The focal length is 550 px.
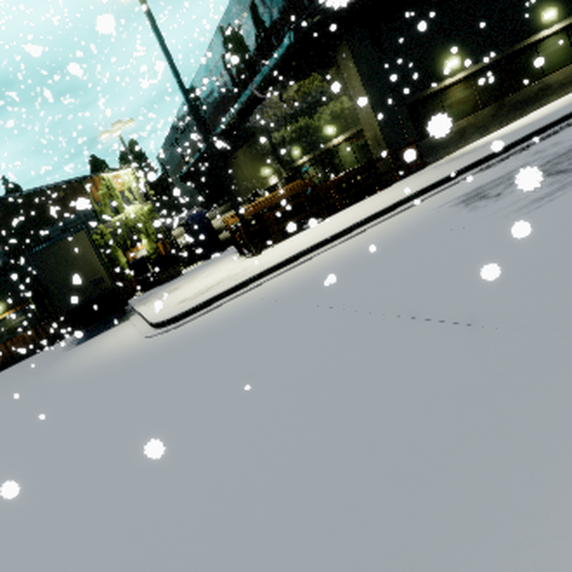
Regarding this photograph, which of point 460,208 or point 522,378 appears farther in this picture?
point 460,208

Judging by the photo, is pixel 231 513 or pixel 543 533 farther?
pixel 231 513

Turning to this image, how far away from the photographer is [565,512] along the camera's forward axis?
2902mm

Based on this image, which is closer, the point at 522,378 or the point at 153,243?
the point at 522,378

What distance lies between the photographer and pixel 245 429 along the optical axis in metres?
5.62

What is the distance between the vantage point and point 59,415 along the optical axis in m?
10.3

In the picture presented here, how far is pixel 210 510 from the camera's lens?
4246 mm

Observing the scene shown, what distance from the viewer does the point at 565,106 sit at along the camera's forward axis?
20.6 meters

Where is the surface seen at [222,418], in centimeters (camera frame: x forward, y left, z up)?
(621, 74, -153)

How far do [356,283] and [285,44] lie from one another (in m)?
16.7

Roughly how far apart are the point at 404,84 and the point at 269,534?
2267cm

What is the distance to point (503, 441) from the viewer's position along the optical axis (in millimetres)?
3716

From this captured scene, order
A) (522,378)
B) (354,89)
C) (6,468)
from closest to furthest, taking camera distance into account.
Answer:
(522,378) → (6,468) → (354,89)

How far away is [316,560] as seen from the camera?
3187mm

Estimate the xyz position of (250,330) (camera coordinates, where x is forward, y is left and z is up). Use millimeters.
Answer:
(10205, 693, -843)

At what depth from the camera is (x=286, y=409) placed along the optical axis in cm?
568

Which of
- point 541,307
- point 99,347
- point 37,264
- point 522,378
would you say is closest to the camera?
point 522,378

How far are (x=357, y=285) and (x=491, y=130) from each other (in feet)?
57.8

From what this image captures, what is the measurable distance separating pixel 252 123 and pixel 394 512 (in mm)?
33528

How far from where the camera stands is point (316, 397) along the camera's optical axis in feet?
18.7

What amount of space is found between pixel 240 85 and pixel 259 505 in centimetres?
3220

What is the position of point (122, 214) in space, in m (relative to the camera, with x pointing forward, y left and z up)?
(36.73, 11.05, 4.71)

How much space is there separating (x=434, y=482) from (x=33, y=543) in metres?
3.90
